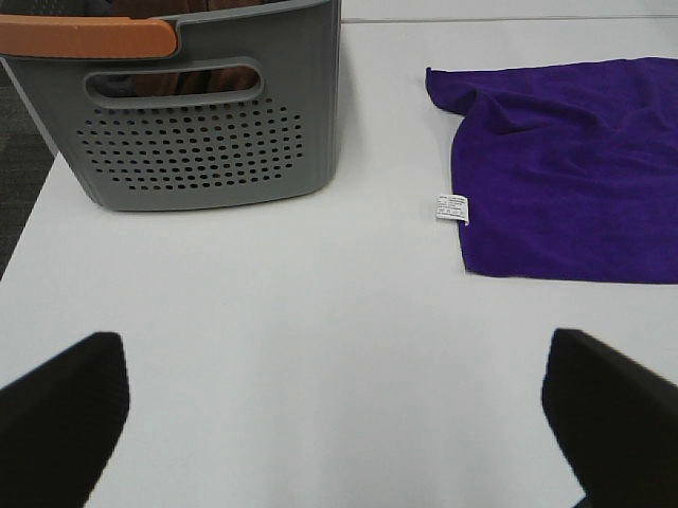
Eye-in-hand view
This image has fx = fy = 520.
To move the small white care tag @ (452,205) onto the spot of the orange handle by the shortest path, which way does it go in the image, right or left?
(a) right
(b) left
(b) left
To get the orange handle centred in the shot as soon as possible, should the camera turn left or right?
(a) left
(b) right
(a) left
If the picture were flipped upside down, would the small white care tag @ (452,205) be above the orange handle?
(a) no
(b) yes
(b) yes
With pixel columns counted from the left edge, is the centre column minus the small white care tag @ (452,205)'s column negative or positive?
(a) negative
(b) positive
(a) negative
